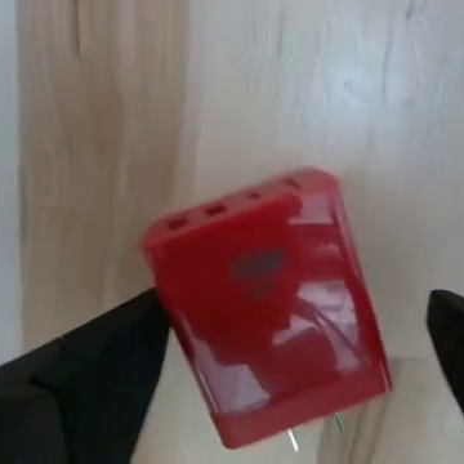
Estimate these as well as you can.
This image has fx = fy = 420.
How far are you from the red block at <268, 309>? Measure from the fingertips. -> 0.020 meters
